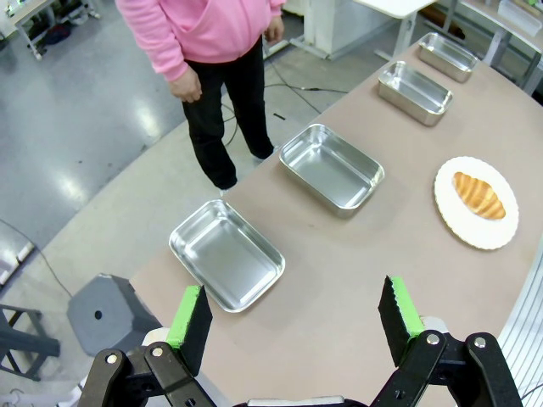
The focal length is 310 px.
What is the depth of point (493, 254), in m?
0.510
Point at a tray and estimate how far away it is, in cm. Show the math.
Position in the image: (229, 258)
Edges: (198, 280), (254, 228)
Size in pixels = √((254 − 198)² + (280 − 228)²) = 76 px
Real size ≈ 13.0 cm
Depth = focal length × real size ÷ size in pixels = 310 × 13.0 ÷ 76 = 53.0 cm
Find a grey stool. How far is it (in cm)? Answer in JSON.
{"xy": [108, 317], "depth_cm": 92.8}
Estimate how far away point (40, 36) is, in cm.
290.1
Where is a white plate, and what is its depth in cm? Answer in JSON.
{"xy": [479, 232], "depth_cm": 52.1}
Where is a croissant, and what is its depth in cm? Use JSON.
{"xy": [476, 192], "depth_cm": 54.3}
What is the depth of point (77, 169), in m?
1.855
